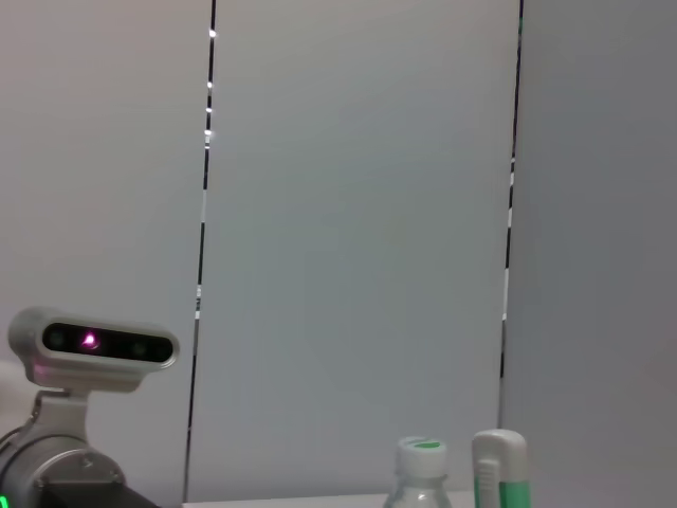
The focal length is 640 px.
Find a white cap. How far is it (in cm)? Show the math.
Pixel: (421, 455)
Endpoints: (397, 457), (445, 457)
Span in the image = 445 - 397 = 48 px
Physical span ~ 2.9 cm
Distance from the camera = focal length * physical span / span in the image = 640 * 2.9 / 48 = 38.7 cm
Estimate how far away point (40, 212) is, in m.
0.74
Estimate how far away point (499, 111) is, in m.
0.85
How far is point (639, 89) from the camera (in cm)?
64.1
